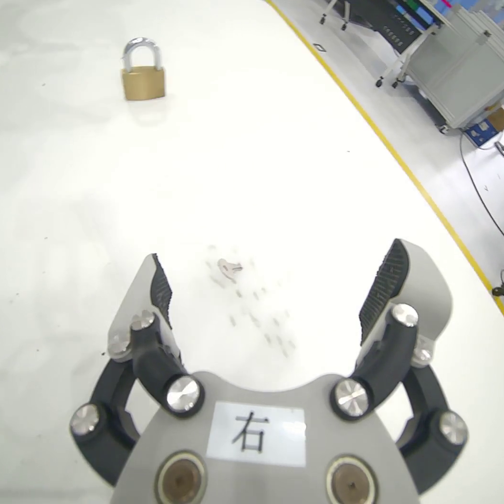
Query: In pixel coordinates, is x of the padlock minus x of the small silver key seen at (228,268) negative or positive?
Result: Negative
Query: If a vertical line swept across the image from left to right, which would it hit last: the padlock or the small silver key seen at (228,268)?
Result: The small silver key
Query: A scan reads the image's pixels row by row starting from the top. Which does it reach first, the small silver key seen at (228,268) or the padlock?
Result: The padlock
